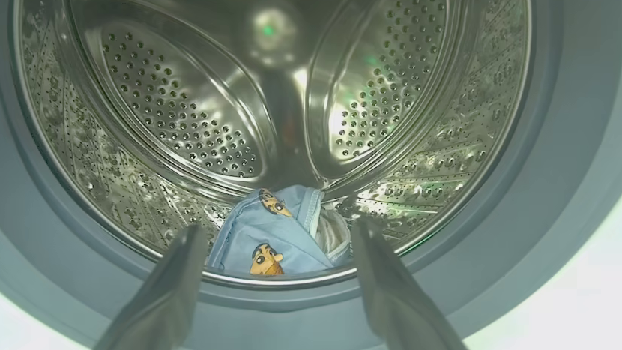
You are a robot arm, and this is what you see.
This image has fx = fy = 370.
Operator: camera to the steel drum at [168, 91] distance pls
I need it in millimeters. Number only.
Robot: 470
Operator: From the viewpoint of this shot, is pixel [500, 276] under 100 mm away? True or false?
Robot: False.
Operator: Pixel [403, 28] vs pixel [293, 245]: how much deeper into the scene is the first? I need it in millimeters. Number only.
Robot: 88
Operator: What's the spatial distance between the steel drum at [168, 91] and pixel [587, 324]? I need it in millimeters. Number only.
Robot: 476
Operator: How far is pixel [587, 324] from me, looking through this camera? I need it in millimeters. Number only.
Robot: 228
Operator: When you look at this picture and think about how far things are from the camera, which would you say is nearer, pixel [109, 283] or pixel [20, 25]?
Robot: pixel [20, 25]
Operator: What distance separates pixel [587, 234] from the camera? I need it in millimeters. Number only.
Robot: 195
